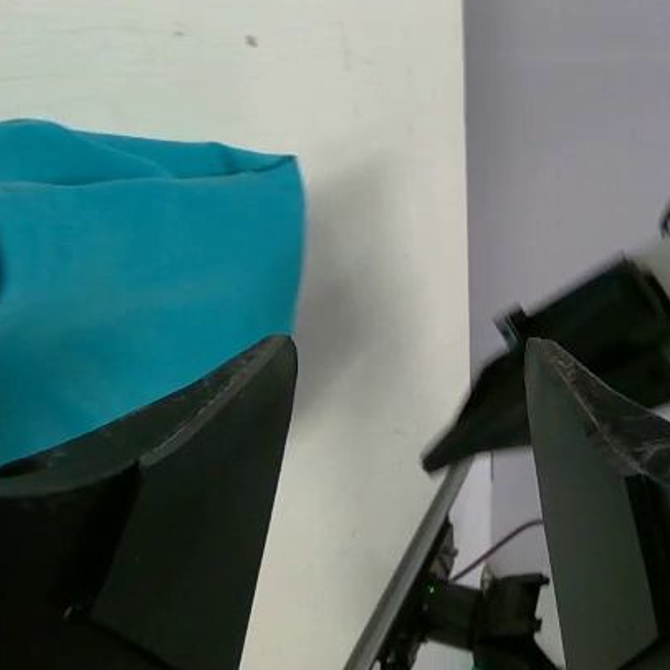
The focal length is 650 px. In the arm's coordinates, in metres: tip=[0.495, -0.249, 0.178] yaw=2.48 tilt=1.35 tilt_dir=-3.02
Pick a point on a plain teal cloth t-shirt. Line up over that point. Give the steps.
Plain teal cloth t-shirt: pixel (96, 268)
Spot straight below the gripper: (6, 321)
Error right in the picture ≈ 0.030 m
Error up in the picture ≈ 0.012 m
Picture right, in the arm's axes = (cos(yaw), sin(yaw)) = (cos(2.48), sin(2.48)) = (-0.789, 0.614)
Picture up, in the arm's axes = (-sin(yaw), cos(yaw)) = (-0.614, -0.789)
Move = error right × picture right + error up × picture up = 0.030 × (-0.789, 0.614) + 0.012 × (-0.614, -0.789) = (-0.031, 0.009) m
New position = tip + move = (0.495, -0.249) + (-0.031, 0.009) = (0.464, -0.240) m
Length of the move = √((-0.031)² + 0.009²) = 0.032 m
Lined up before moving (within 0.02 m)? 0.032 ≥ 0.02, so no
